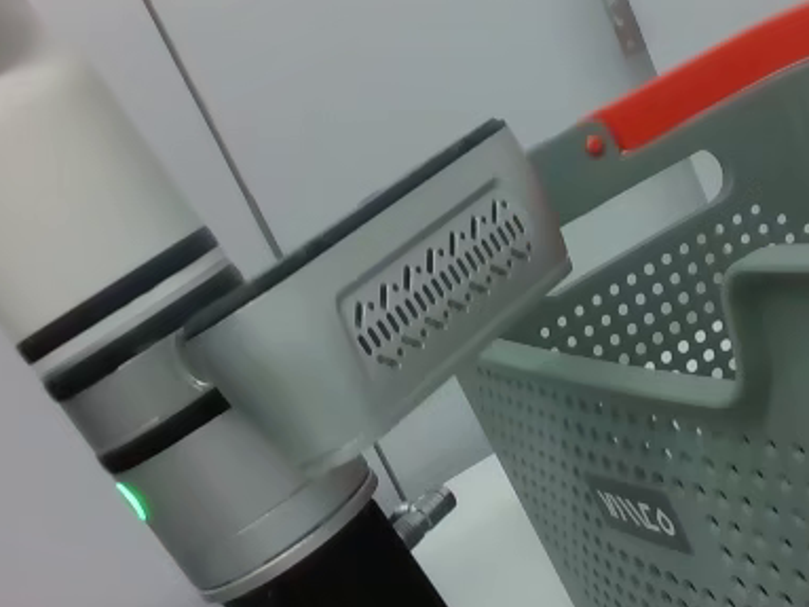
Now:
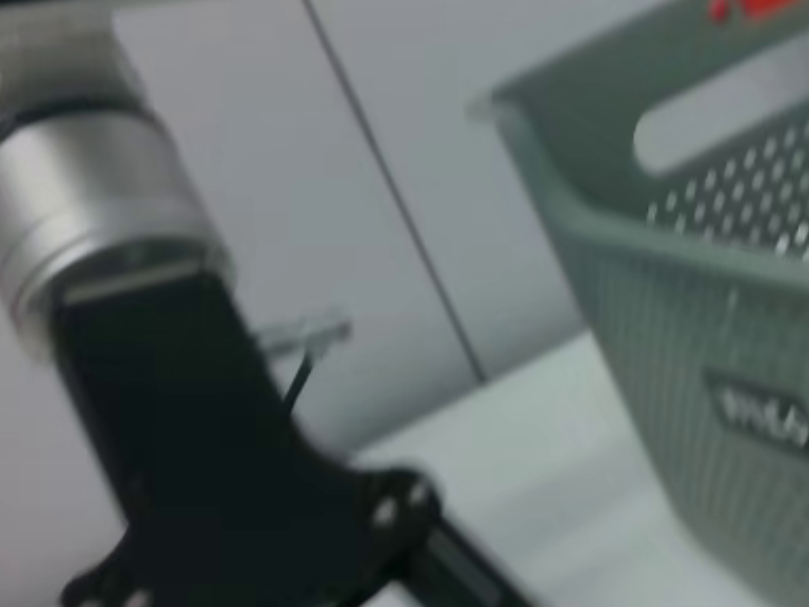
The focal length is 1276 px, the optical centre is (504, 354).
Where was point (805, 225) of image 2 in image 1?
[686, 338]
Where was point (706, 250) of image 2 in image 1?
[584, 368]
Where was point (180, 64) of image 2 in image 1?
hidden
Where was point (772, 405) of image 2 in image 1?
[644, 505]
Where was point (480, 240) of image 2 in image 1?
hidden
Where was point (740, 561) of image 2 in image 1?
out of view
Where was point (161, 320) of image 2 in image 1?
moved
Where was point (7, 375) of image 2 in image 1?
out of view
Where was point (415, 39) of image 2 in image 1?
[326, 178]
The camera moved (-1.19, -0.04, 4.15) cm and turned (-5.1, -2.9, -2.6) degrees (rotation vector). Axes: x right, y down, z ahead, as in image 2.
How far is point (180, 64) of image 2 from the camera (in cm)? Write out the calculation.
Match in image 1: hidden, so can't triangulate
Estimated depth ≈ 69.1 cm
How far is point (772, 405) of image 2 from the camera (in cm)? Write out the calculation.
Match in image 1: (644, 505)
Lens distortion: small
Without the rotation = (644, 505) rotated by (5.1, 2.9, 2.6) degrees = (704, 399)
Parallax in x = 704 - 772 = -68 px
Pixels from centre = 704 - 504 = 200 px
Depth = (focal length × move right - pixels from centre × move ahead) / parallax = (1276 × (-1.19) - 200 × 4.15) / (-68) = (-1518.44 - 830) / (-68) = -2348.44 / (-68) = 34.5 cm
